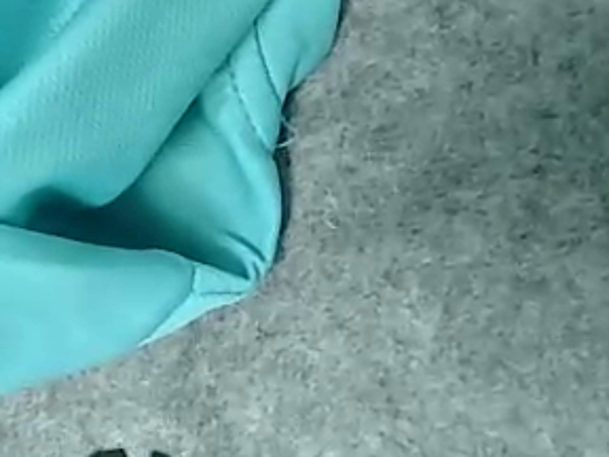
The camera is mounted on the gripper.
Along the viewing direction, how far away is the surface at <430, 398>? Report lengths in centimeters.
approx. 20.1 cm
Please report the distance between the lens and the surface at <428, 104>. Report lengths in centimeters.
approx. 19.1 cm
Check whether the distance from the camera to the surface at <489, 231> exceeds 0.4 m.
no
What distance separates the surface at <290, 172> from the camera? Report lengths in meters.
approx. 0.190 m
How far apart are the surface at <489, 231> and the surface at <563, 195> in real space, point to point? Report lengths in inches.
approx. 0.6 in
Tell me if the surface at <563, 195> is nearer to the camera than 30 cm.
yes
